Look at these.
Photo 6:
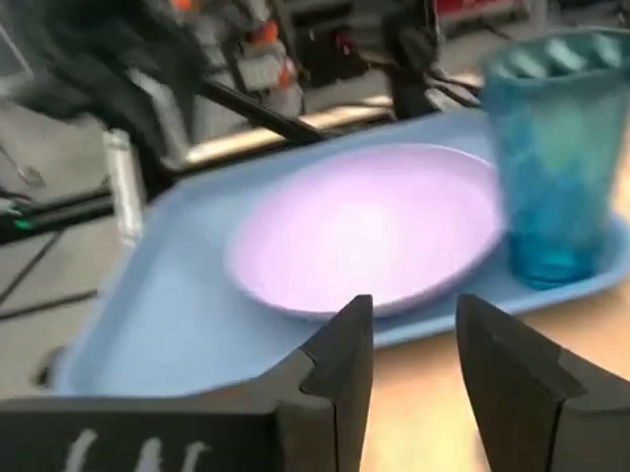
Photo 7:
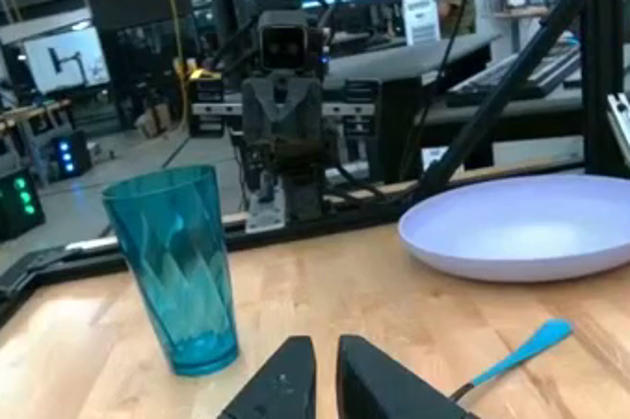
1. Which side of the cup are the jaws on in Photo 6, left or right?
Left.
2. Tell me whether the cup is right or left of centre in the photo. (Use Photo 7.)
Left.
